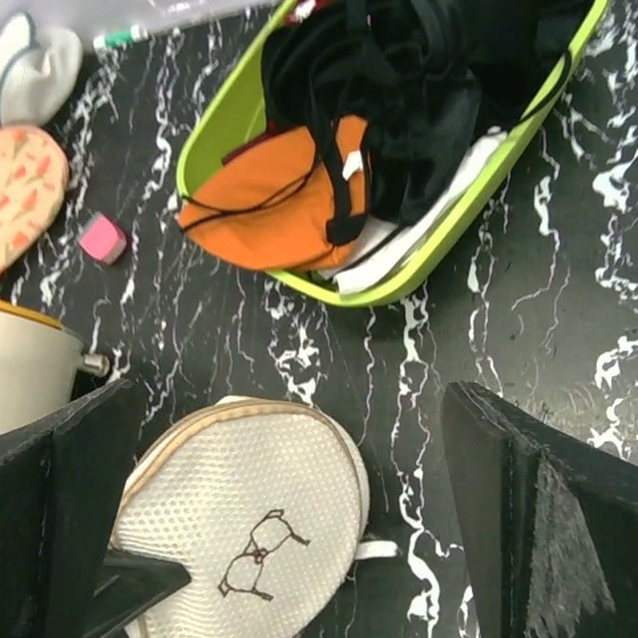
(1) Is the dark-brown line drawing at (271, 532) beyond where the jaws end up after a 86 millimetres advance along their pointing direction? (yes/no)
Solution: No
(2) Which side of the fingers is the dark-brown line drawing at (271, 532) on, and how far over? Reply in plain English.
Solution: The lateral offset of the dark-brown line drawing at (271, 532) from the gripper fingertips is 19 millimetres to the left.
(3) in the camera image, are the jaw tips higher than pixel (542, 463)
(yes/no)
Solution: Yes.
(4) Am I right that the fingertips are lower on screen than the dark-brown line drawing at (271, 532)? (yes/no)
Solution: No.
